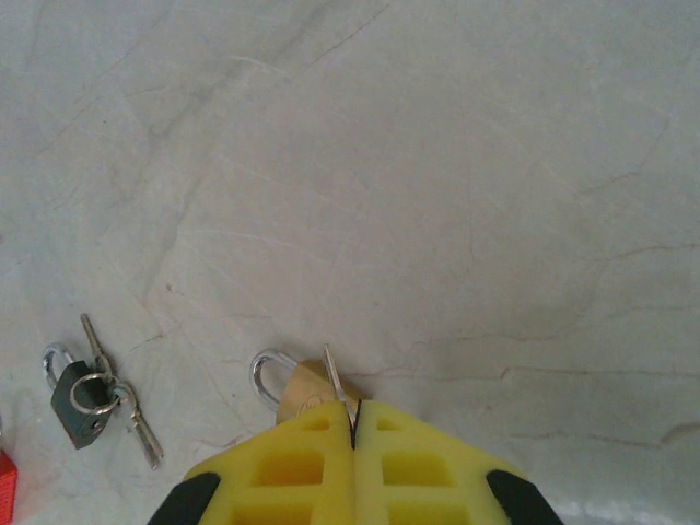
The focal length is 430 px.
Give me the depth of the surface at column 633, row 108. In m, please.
0.092
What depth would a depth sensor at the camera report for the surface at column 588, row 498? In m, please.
0.101
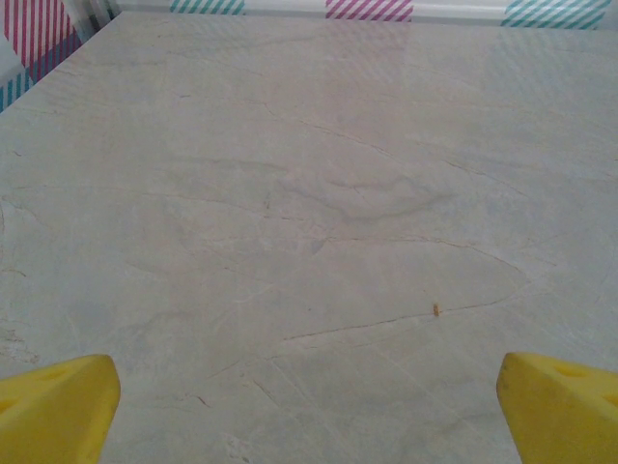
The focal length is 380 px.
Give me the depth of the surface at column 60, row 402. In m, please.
0.074
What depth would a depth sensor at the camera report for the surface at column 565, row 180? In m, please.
0.221
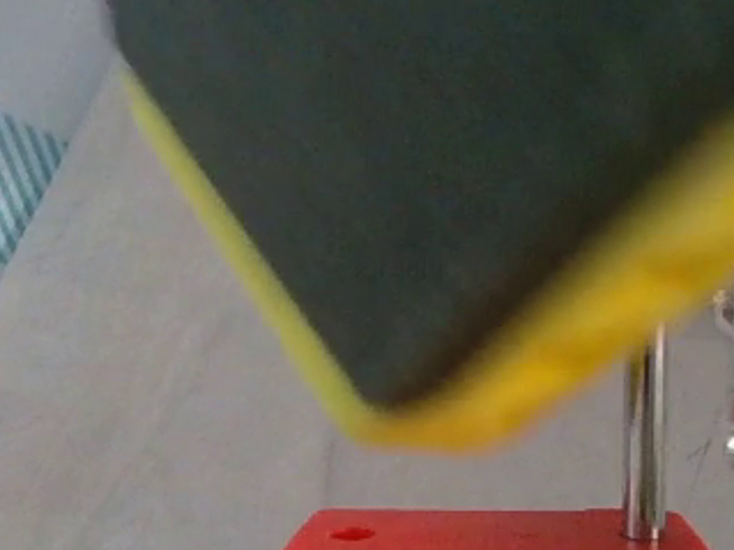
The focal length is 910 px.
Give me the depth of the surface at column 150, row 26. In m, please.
0.057
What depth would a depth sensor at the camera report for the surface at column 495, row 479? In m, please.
0.296
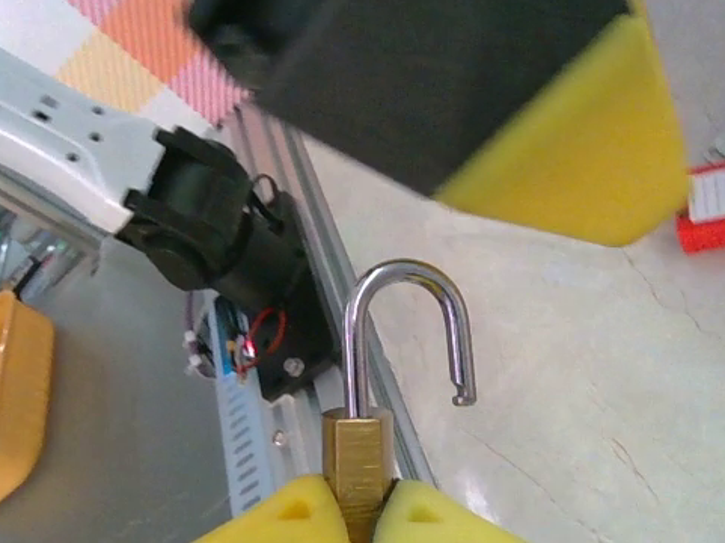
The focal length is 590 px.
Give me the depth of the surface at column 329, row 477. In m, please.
0.084
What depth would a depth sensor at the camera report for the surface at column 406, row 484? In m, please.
0.087
